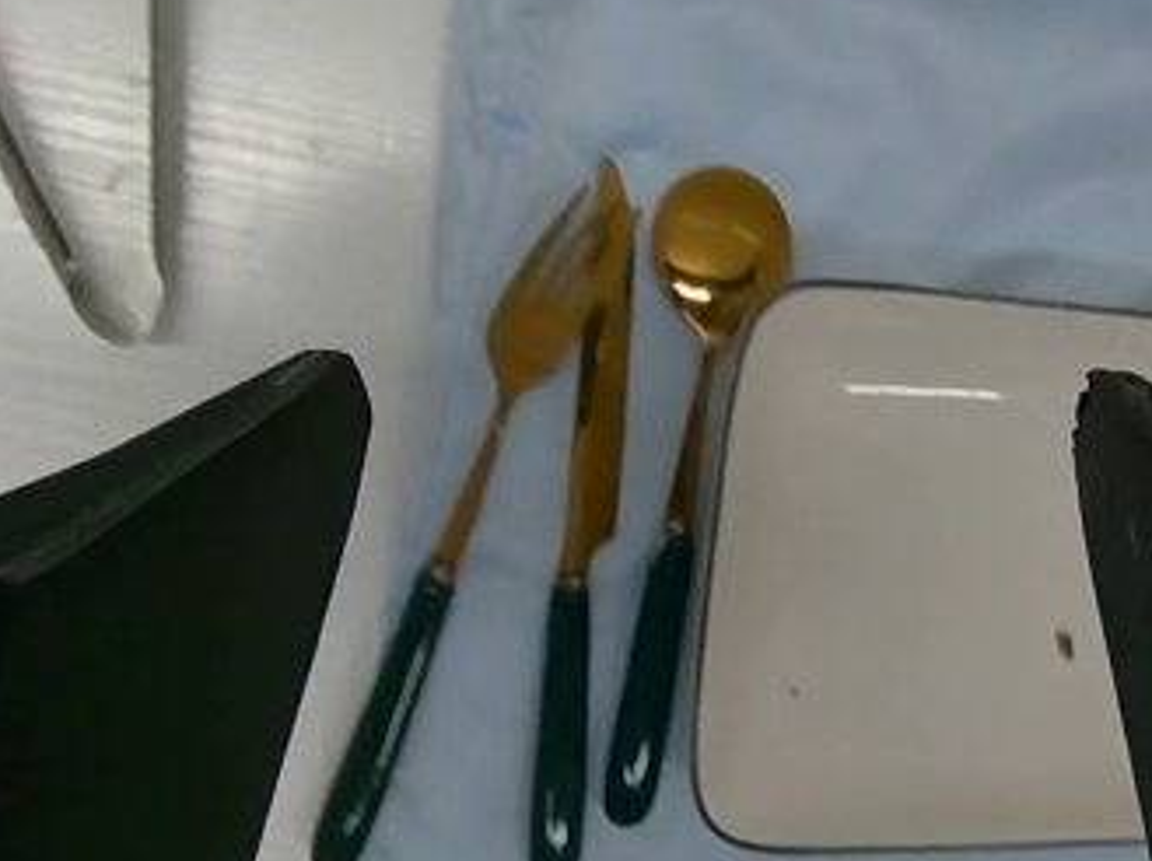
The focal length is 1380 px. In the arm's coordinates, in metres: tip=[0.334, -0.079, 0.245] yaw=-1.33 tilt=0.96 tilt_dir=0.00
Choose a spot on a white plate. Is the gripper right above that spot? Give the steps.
White plate: pixel (901, 677)
Spot straight below the gripper: (474, 326)
Gap right in the image ~ 0.121 m
Gap up in the image ~ -0.101 m
Image right, in the arm's axes = (cos(yaw), sin(yaw)) = (cos(-1.33), sin(-1.33)) = (0.238, -0.971)
Image up, in the arm's axes = (-sin(yaw), cos(yaw)) = (0.971, 0.238)
Move = gap right * image right + gap up * image up = 0.121 * (0.238, -0.971) + (-0.101) * (0.971, 0.238) = (-0.069, -0.142) m
New position = tip + move = (0.334, -0.079) + (-0.069, -0.142) = (0.265, -0.221) m
Distance to move = sqrt((-0.069)**2 + (-0.142)**2) = 0.158 m
Lined up (within 0.02 m)? 0.158 >= 0.02, so no
